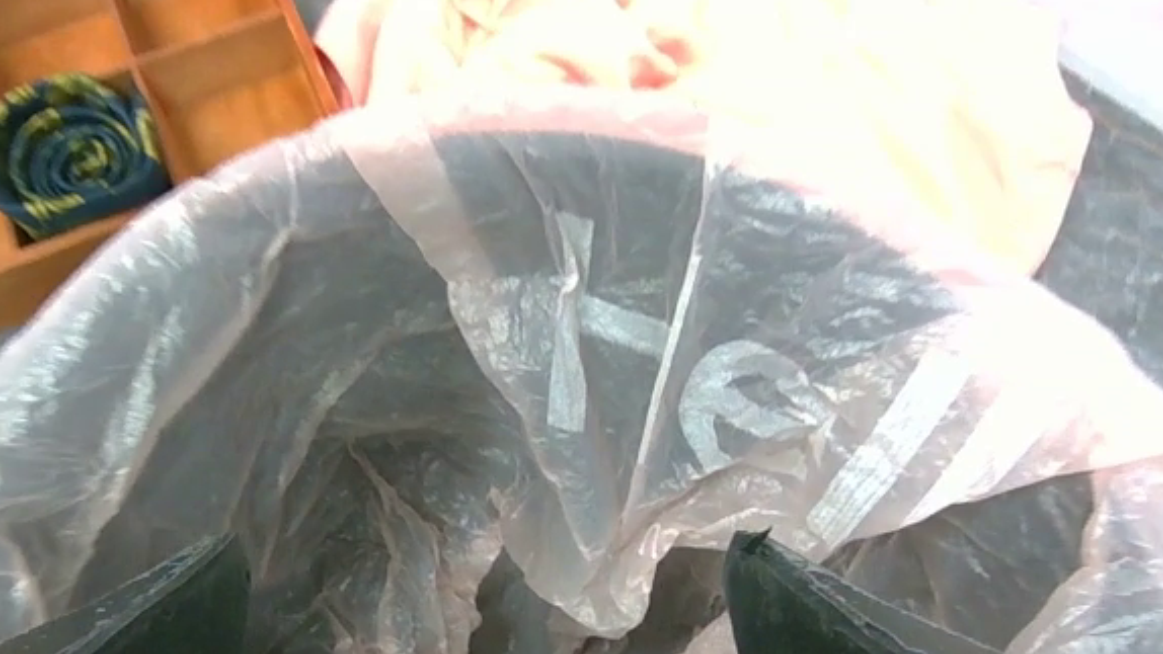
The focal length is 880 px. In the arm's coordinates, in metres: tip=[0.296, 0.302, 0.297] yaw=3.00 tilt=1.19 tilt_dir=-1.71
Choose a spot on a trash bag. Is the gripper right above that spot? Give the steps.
Trash bag: pixel (513, 341)
Where the gripper would land: (492, 648)
Error right in the image ~ 0.006 m
Error up in the image ~ 0.060 m
Image right, in the arm's axes = (cos(yaw), sin(yaw)) = (cos(3.00), sin(3.00)) = (-0.990, 0.141)
Image up, in the arm's axes = (-sin(yaw), cos(yaw)) = (-0.141, -0.990)
Move = error right * image right + error up * image up = 0.006 * (-0.990, 0.141) + 0.060 * (-0.141, -0.990) = (-0.014, -0.059) m
Goal = tip + move = (0.296, 0.302) + (-0.014, -0.059) = (0.282, 0.243) m
Distance to move = sqrt((-0.014)**2 + (-0.059)**2) = 0.061 m
Lined up (within 0.02 m)? 0.061 >= 0.02, so no
